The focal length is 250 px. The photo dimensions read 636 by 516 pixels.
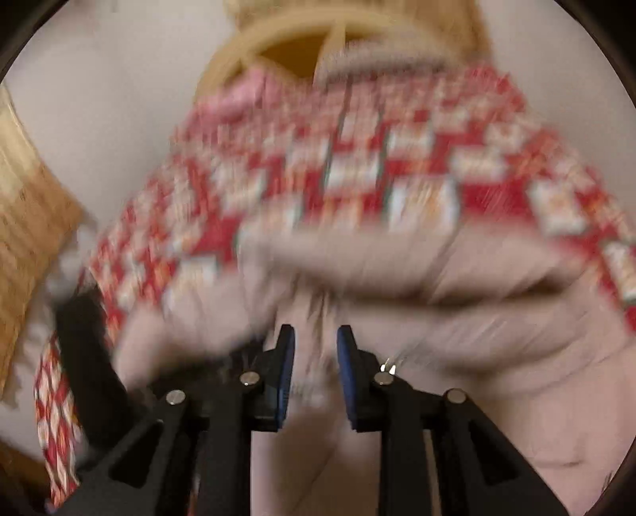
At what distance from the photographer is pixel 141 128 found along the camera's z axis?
125.6 centimetres

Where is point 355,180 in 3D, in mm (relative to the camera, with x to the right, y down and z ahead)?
(60, -120, 306)

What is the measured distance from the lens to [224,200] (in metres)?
0.401

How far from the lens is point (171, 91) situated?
105.6 centimetres

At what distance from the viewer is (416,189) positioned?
0.847ft

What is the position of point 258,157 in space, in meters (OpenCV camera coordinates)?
(-0.115, -0.246, 0.480)

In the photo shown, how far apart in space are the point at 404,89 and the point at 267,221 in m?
0.620

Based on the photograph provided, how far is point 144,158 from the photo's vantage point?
1.400m

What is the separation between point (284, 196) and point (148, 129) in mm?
1768

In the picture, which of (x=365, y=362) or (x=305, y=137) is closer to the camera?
(x=365, y=362)

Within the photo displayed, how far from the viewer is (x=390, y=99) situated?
0.496 m

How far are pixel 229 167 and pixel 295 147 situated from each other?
17.2cm

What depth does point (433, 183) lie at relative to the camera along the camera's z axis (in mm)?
257

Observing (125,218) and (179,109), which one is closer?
(125,218)

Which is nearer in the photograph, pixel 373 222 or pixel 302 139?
pixel 373 222

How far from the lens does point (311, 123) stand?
0.518 meters

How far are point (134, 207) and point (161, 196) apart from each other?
222 mm
